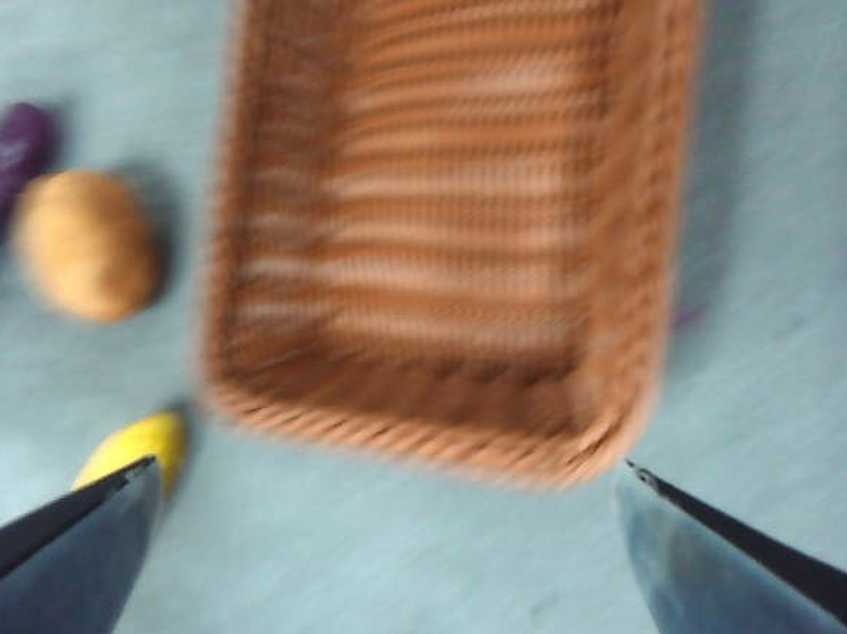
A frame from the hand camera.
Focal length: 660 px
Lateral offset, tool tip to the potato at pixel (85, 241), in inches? Something like 6.5in left.
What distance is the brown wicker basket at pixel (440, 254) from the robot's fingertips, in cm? It measures 18.4cm.
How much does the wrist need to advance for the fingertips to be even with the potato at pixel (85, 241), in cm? The potato at pixel (85, 241) is 22.8cm ahead.
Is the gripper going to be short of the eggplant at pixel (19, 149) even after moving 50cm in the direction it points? no
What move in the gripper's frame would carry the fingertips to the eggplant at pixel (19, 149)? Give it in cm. Move 23.2cm left, 4.0cm up and 30.3cm forward.
